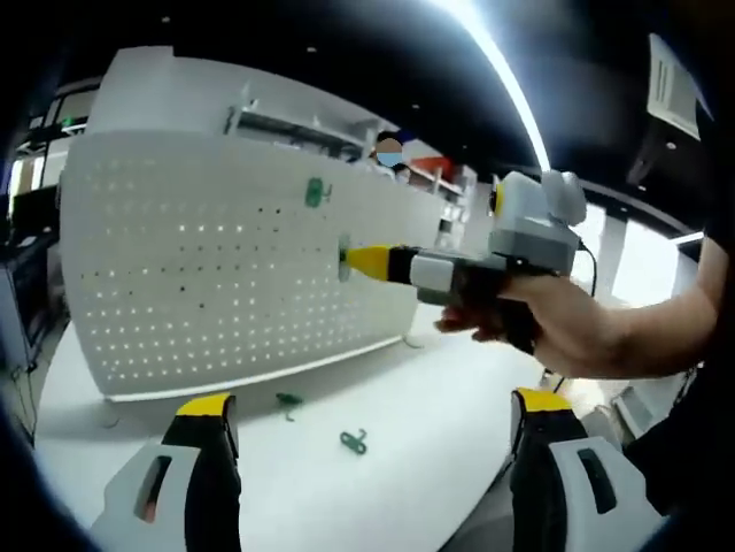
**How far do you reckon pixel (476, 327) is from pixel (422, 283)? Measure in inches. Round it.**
About 3 inches

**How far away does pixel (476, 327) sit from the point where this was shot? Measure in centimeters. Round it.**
About 20 centimeters

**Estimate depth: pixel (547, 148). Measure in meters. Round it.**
About 2.84 meters

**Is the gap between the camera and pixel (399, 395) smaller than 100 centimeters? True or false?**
True

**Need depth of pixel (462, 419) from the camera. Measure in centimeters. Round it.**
About 37 centimeters

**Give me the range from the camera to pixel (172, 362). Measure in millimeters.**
About 252 millimeters

